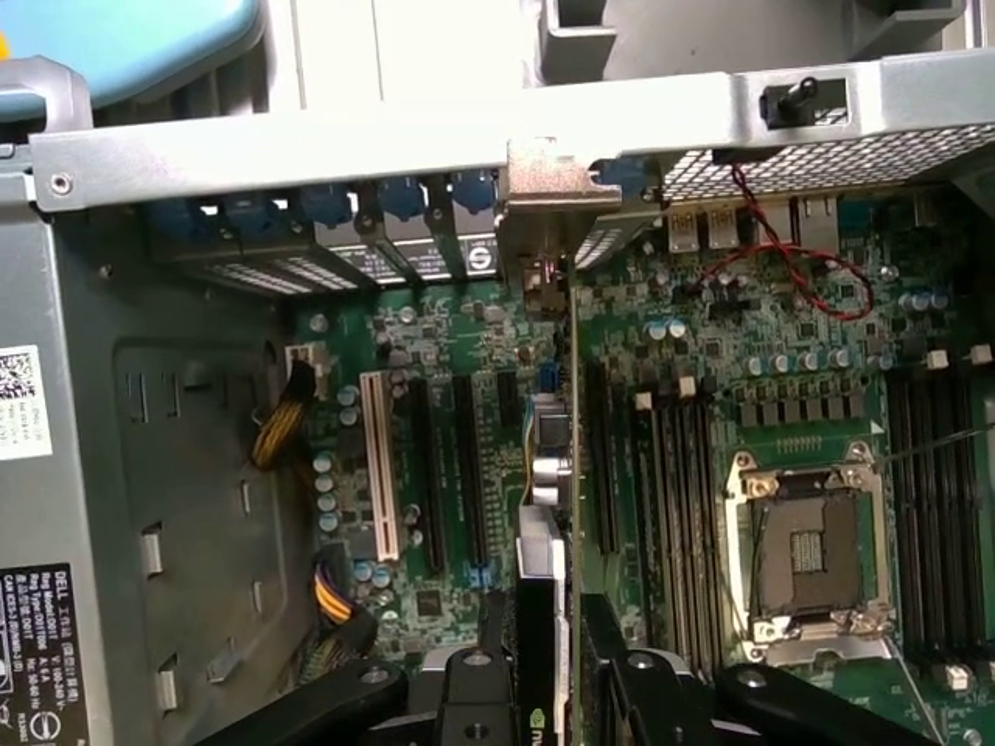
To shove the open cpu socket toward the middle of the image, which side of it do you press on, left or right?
Right.
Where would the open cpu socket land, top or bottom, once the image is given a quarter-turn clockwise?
Bottom.
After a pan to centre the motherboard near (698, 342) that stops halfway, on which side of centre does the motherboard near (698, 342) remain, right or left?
Right.
